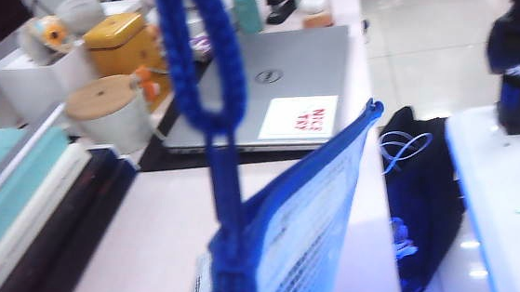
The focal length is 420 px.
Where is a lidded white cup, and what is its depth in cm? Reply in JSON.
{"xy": [113, 110], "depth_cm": 54.0}
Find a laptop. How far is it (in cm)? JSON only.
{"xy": [276, 78], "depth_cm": 62.6}
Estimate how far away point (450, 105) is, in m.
1.936
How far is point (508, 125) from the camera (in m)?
0.469
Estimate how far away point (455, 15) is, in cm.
263.2
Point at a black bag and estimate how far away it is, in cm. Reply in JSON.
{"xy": [429, 191], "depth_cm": 104.2}
